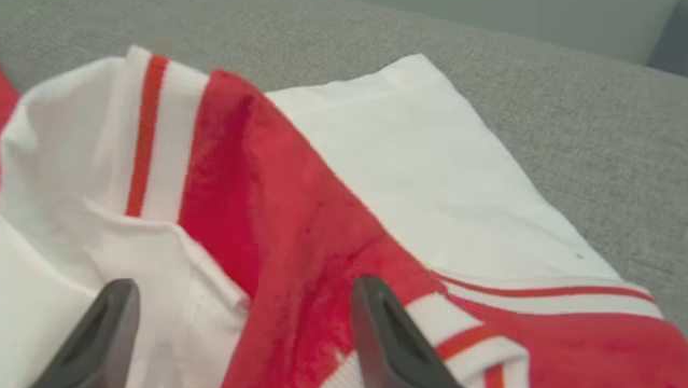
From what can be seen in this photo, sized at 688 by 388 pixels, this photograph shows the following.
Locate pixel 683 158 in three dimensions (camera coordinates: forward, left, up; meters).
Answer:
(0.205, -0.111, 0.011)

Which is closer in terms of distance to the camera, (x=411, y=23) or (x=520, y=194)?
(x=520, y=194)

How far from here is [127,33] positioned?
0.250 m

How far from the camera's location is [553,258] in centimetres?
16.4

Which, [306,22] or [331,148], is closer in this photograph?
[331,148]

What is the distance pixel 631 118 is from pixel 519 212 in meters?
0.072

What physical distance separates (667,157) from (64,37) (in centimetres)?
25.6

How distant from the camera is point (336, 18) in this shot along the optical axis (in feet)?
0.865

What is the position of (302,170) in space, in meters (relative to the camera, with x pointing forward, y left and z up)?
(0.132, 0.010, 0.006)

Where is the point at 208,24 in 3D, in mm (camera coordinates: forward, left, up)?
(256, 65, 81)

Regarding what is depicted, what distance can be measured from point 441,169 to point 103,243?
0.373 feet

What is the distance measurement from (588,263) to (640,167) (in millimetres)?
53

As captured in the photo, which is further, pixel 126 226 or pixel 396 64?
pixel 396 64

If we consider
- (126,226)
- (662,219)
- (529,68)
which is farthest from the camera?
(529,68)

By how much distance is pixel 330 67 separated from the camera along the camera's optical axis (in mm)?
234

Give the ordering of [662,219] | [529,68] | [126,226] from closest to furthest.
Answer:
[126,226] → [662,219] → [529,68]

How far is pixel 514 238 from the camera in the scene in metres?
0.169

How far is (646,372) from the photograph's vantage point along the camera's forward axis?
135 millimetres

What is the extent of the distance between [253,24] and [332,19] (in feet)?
0.120

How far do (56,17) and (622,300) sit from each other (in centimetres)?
27.4

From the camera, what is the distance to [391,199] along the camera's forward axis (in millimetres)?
178

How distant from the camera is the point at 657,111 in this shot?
22.4cm

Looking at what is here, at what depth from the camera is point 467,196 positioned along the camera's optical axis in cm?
18.2
